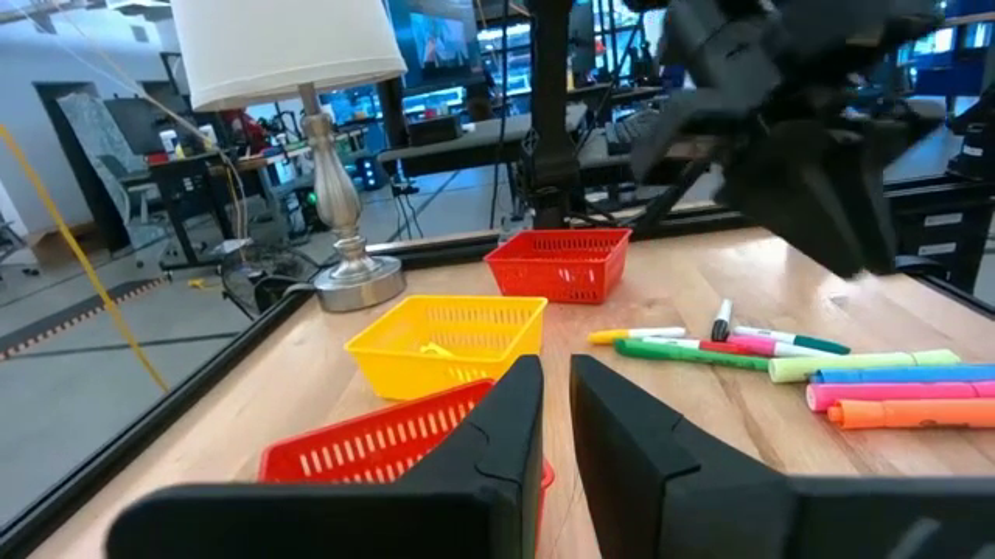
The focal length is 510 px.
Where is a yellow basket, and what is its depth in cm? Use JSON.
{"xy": [443, 342], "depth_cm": 52.2}
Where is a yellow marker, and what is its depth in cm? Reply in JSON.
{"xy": [607, 336], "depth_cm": 48.2}
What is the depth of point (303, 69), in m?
0.528
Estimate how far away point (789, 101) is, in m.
0.269
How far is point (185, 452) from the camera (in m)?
0.433
